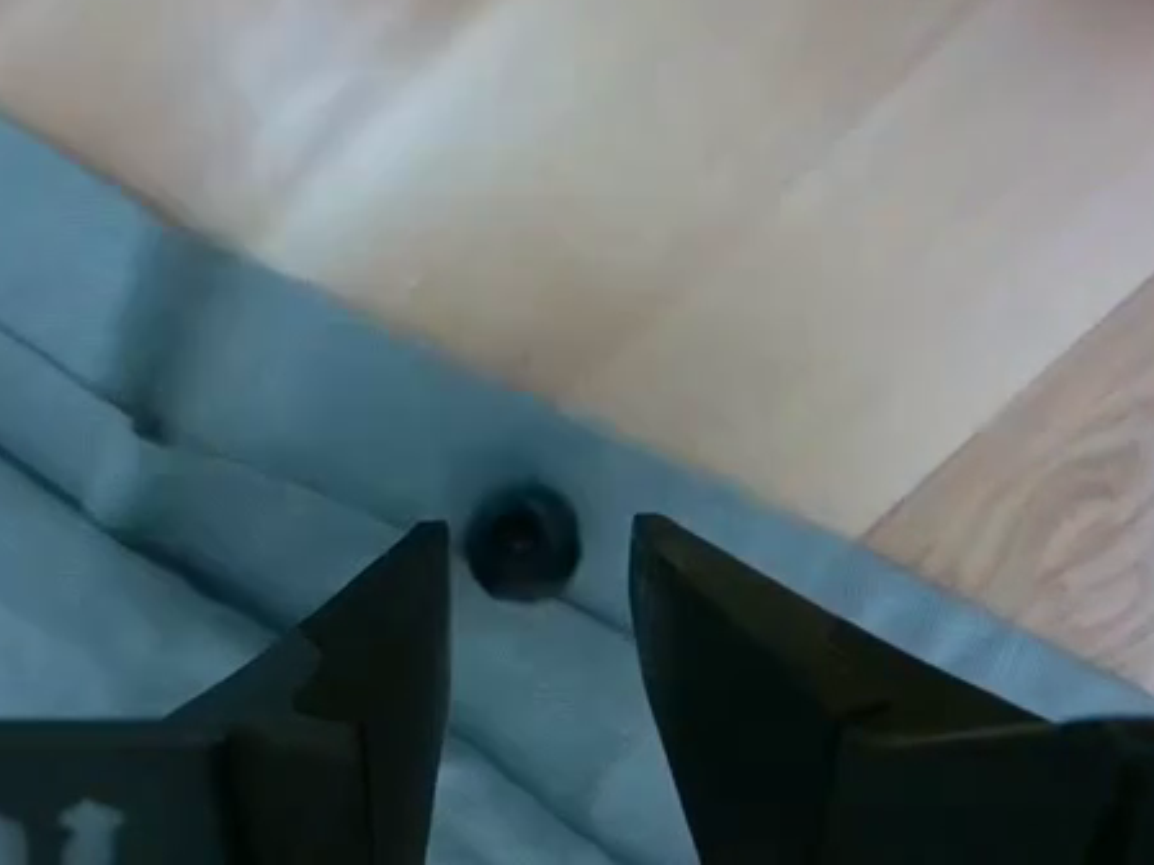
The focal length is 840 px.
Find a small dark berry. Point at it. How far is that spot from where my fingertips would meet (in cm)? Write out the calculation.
Where the fingertips would meet: at (537, 556), depth ≈ 11.0 cm
Small dark berry: at (524, 539), depth ≈ 11.4 cm
Ahead = object depth - fingertip depth = 11.4 - 11.0 = 0.4 cm
Right of the fingertips ≈ -0.1 cm
Down from the fingertips ≈ -0.1 cm
Distance = √(ahead² + right² + down²) = √(0.4² + (-0.1)² + (-0.1)²) = 0.4 cm
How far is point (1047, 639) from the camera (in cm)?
11.9
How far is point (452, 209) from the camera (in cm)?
11.0
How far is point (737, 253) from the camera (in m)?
0.111
